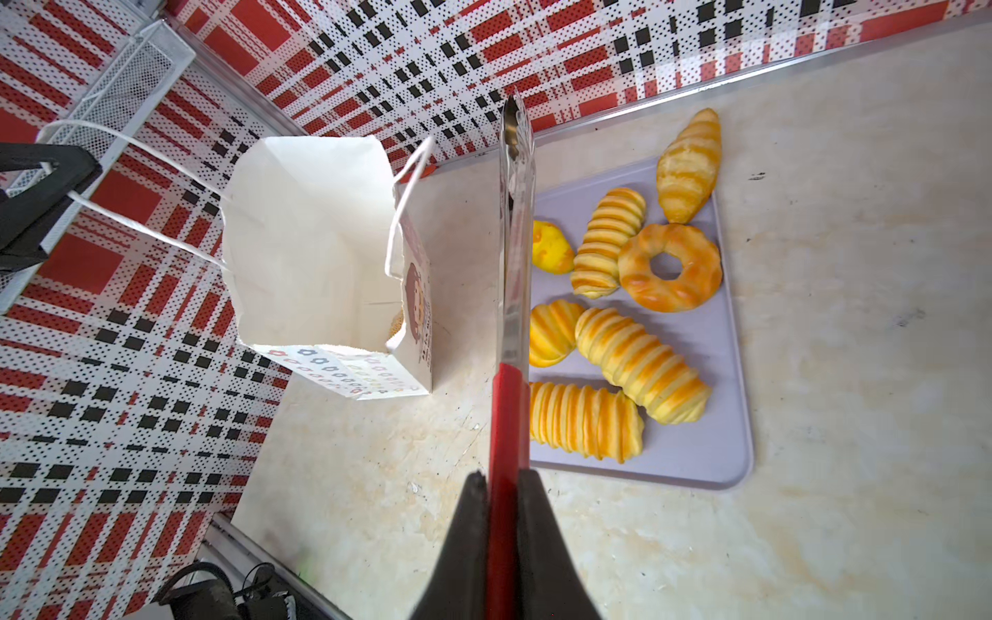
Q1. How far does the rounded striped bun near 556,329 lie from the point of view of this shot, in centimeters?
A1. It's roughly 40.6 centimeters from the lens.

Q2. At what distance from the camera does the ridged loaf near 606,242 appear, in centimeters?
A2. 42.6 centimeters.

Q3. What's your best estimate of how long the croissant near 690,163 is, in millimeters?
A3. Somewhere around 123 millimeters.

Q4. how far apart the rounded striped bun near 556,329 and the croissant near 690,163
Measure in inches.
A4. Straight line: 9.1 inches.

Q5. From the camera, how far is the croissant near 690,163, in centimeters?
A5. Maybe 39.2 centimeters.

